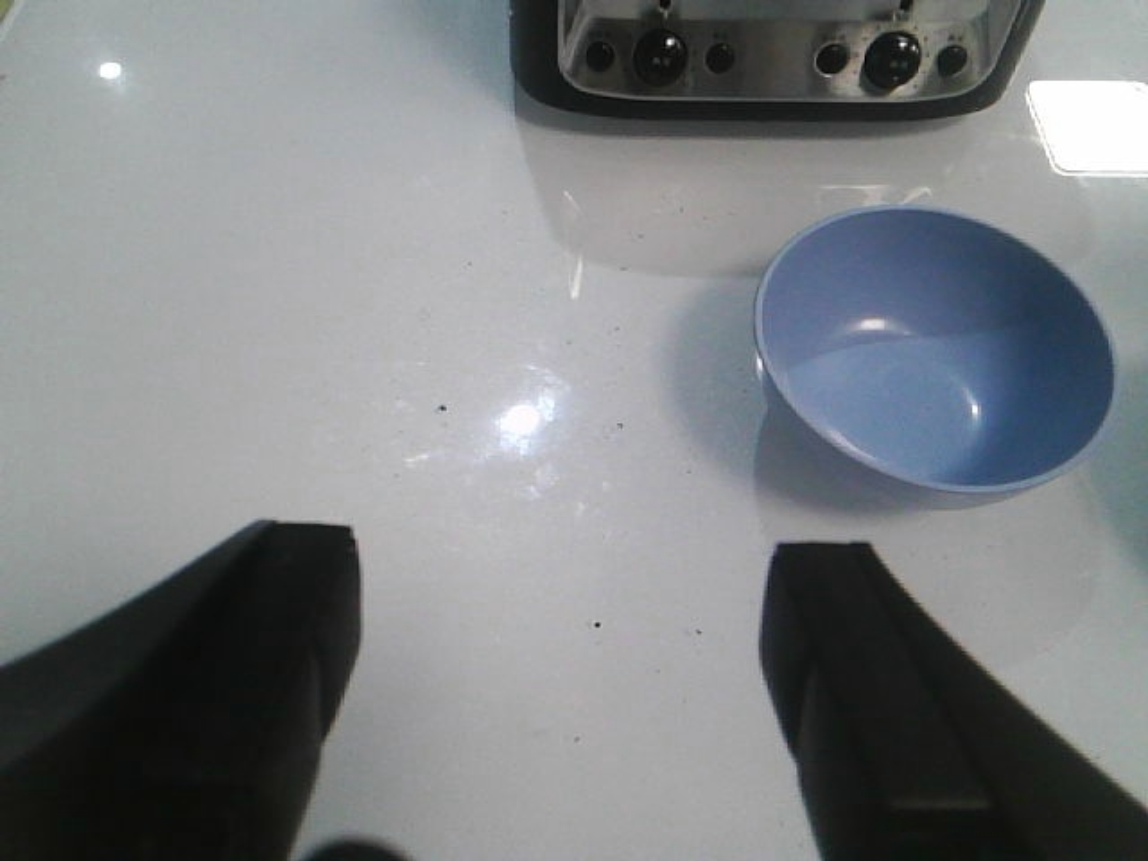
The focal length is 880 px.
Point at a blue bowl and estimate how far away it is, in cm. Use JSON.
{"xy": [933, 375], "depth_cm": 38.8}
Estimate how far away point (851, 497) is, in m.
0.36
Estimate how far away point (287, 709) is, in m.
0.08
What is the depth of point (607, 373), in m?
0.39
